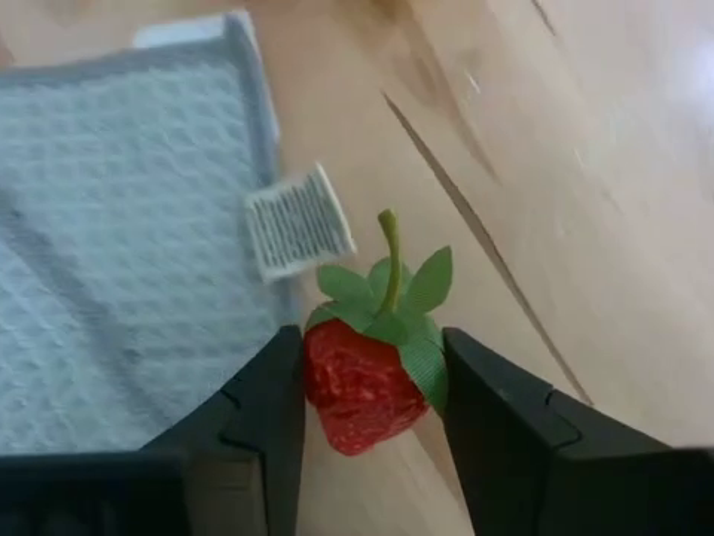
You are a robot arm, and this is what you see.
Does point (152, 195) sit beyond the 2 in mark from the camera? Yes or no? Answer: Yes.
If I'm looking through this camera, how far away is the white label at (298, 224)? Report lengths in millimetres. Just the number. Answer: 127
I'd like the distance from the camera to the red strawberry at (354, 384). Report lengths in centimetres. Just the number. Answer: 9.5
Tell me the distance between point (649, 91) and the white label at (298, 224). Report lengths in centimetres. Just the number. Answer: 11.1
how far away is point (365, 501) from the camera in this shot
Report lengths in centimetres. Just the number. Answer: 12.5
